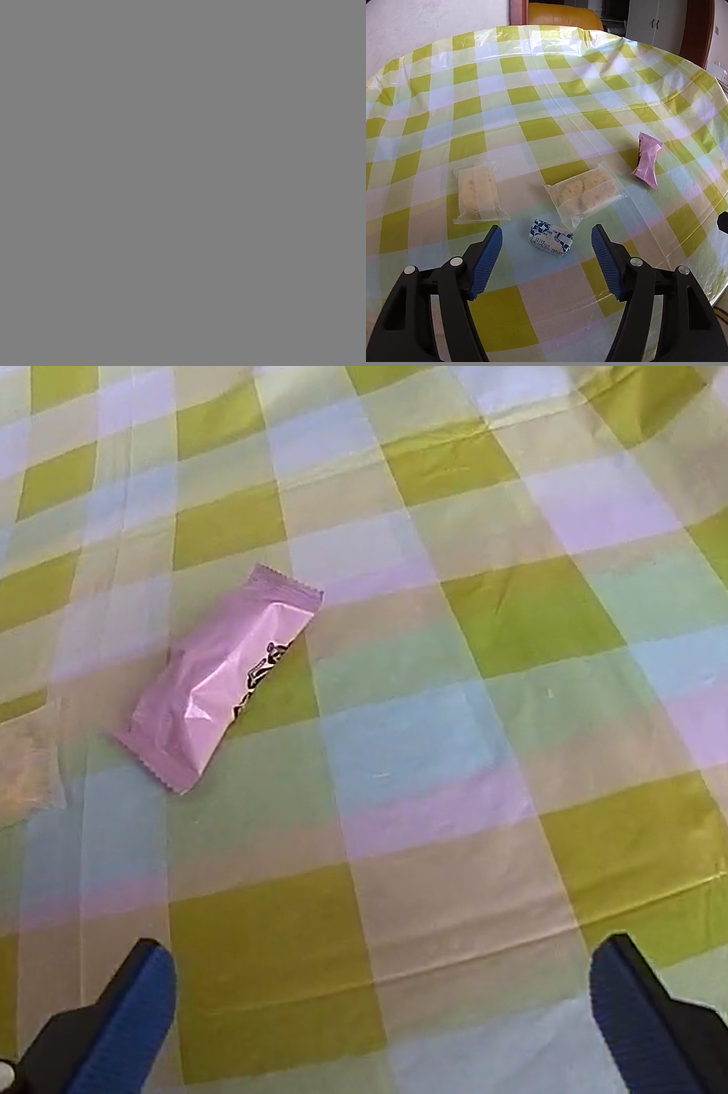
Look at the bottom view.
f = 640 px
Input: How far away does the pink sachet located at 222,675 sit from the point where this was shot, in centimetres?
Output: 20.5 centimetres
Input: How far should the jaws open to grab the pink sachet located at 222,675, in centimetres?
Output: 3.1 centimetres
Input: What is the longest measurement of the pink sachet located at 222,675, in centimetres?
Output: 8.2 centimetres
